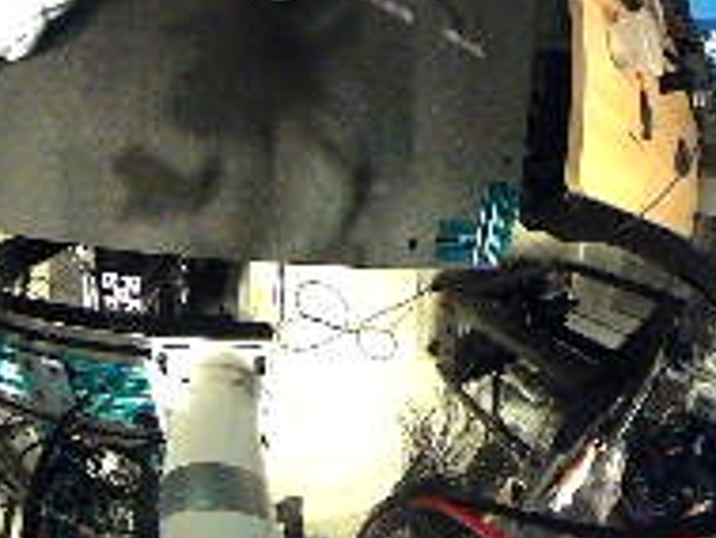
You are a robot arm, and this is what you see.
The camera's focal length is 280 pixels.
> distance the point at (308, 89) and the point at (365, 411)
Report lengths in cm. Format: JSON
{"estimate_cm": 152.1}
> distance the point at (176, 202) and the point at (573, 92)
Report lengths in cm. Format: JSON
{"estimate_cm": 49.5}
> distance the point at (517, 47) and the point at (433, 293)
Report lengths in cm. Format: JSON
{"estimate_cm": 119.7}
